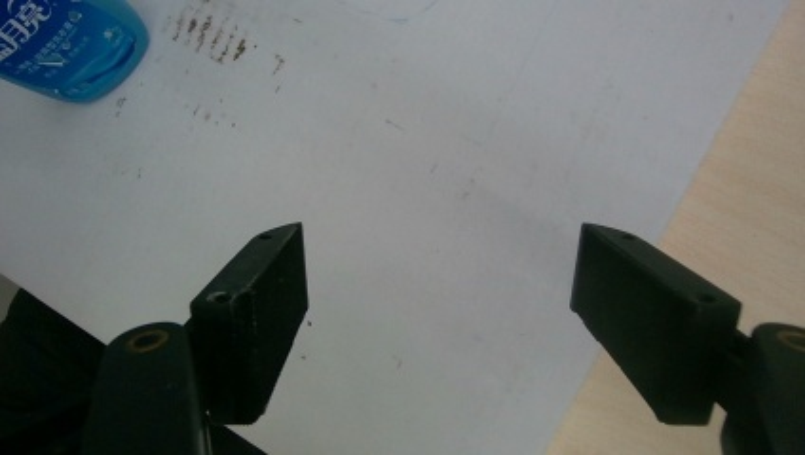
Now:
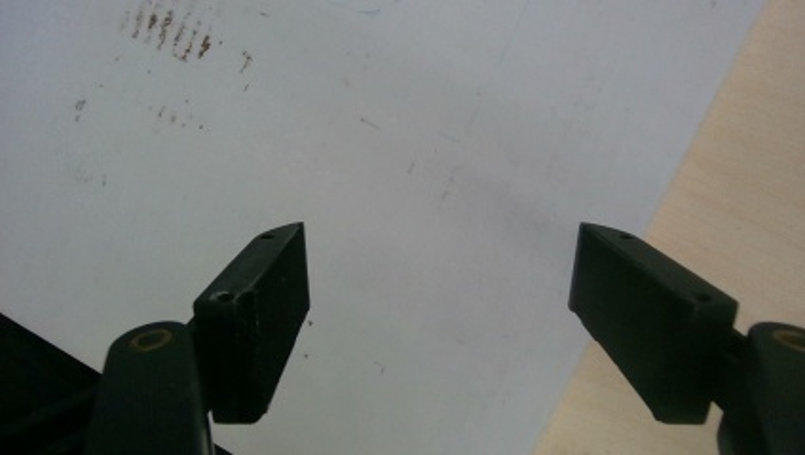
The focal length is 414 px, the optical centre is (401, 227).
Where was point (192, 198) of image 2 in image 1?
[222, 192]
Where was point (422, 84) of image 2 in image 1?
[446, 89]
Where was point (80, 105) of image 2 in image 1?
[121, 102]
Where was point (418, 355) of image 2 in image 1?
[434, 351]
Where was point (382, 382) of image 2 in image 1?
[398, 376]
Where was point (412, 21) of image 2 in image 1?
[439, 30]
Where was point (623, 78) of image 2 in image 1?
[641, 88]
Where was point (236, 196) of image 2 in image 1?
[263, 191]
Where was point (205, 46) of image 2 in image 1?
[241, 49]
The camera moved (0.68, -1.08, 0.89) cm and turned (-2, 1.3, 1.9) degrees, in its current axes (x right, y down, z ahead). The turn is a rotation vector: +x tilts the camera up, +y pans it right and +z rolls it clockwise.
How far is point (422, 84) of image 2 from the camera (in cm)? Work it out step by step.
Same point in image 1: (446, 89)
Lens distortion: small
Without the rotation = (446, 89) rotated by (2, -1.3, -1.9) degrees = (432, 72)
Parallax in y = 72 - 84 = -12 px
Pixels from centre = 72 - 227 = -155 px
Depth = (focal length * move down - pixels from centre * move ahead) / parallax = (414 * (-1.08) - (-155) * 0.89) / (-12) = (-447.12 - (-137.95)) / (-12) = -309.17 / (-12) = 25.8 cm
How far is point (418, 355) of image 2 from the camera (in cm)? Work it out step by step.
Same point in image 1: (434, 351)
Lens distortion: small
Without the rotation = (434, 351) rotated by (2, -1.3, -1.9) degrees = (428, 334)
Parallax in y = 334 - 355 = -21 px
Pixels from centre = 334 - 227 = 107 px
Depth = (focal length * move down - pixels from centre * move ahead) / parallax = (414 * (-1.08) - 107 * 0.89) / (-21) = (-447.12 - 95.23) / (-21) = -542.35 / (-21) = 25.8 cm
